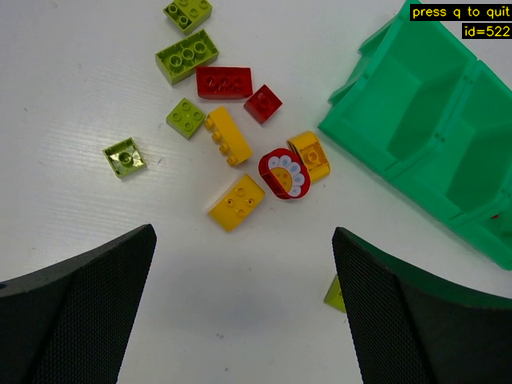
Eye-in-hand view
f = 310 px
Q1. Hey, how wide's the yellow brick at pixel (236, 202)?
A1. 3.3 centimetres

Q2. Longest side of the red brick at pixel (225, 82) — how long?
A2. 6.3 centimetres

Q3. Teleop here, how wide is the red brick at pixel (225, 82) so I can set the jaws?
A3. 3.5 centimetres

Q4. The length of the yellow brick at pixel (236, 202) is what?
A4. 6.0 centimetres

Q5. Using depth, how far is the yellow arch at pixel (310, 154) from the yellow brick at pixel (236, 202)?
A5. 11.7 centimetres

